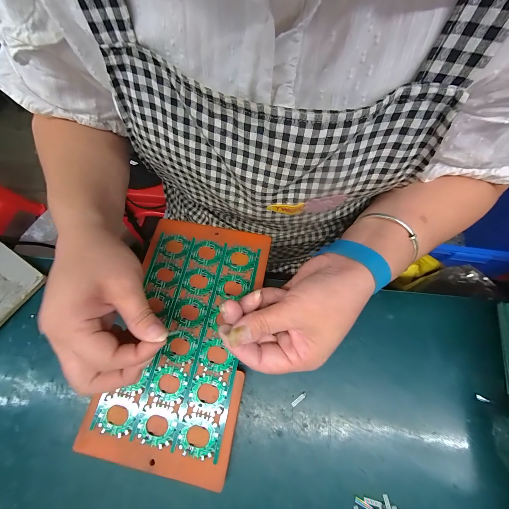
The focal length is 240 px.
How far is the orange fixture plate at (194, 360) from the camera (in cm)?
24.5
